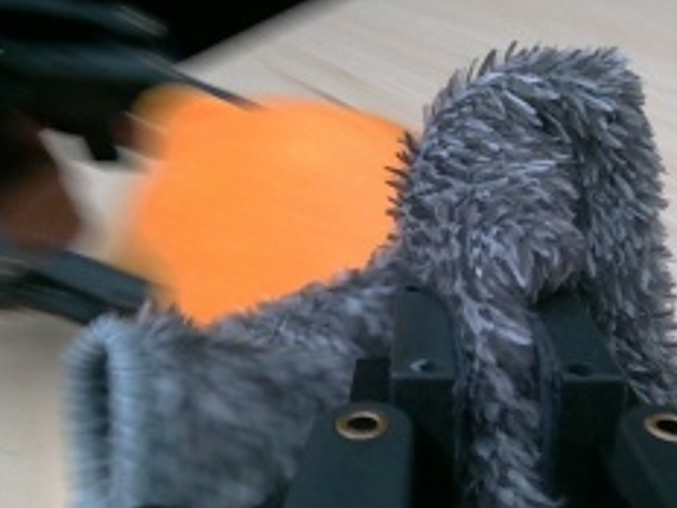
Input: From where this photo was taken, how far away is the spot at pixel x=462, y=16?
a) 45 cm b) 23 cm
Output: a) 45 cm
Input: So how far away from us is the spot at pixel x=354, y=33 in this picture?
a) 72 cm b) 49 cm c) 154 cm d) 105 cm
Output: b) 49 cm
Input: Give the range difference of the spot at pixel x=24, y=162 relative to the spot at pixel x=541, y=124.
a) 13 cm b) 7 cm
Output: a) 13 cm
